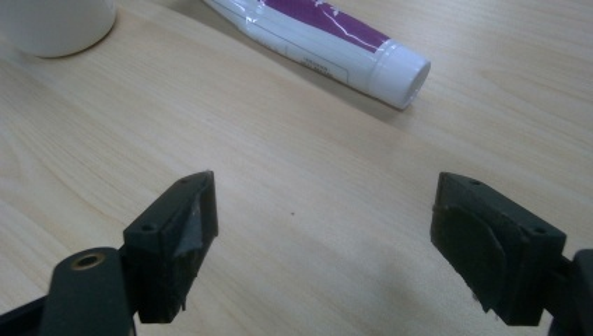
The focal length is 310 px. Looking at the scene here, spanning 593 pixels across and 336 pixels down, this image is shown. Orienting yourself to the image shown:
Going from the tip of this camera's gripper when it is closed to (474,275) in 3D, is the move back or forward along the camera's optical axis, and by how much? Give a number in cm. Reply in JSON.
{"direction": "back", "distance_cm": 3.5}

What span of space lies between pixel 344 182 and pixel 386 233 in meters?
0.031

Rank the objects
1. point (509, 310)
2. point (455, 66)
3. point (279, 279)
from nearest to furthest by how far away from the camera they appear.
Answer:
point (509, 310) < point (279, 279) < point (455, 66)

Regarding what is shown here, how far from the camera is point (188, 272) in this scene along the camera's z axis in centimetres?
7.6

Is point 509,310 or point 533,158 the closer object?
point 509,310

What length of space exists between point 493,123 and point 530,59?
6.1 cm

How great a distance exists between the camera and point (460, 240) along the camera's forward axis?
83 millimetres

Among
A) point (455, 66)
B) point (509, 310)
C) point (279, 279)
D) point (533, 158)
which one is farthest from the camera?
point (455, 66)

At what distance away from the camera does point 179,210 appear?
0.233 feet

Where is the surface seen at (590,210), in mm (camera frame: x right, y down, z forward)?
(133, 19, 137)

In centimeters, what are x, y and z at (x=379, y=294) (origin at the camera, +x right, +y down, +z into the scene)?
(3.4, 5.2, 12.4)

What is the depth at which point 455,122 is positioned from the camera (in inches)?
6.46

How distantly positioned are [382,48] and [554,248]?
11.7 cm

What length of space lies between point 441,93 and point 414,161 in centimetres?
5.1

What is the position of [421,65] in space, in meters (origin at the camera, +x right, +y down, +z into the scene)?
(0.061, -0.050, 0.146)

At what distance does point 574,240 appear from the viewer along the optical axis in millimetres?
131

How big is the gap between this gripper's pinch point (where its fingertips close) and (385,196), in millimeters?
47

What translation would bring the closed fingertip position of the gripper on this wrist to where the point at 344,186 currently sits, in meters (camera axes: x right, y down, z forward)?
(0.015, 0.003, 0.036)

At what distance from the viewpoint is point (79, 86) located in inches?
7.59

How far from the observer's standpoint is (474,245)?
0.077 m

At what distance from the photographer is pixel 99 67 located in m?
0.200

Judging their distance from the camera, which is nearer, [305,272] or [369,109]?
[305,272]

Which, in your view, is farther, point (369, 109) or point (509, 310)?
point (369, 109)

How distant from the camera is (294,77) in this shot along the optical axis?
0.611 ft

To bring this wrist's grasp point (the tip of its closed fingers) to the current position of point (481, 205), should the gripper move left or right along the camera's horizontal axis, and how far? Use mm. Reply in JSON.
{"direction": "right", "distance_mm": 38}

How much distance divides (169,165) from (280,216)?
0.215 feet
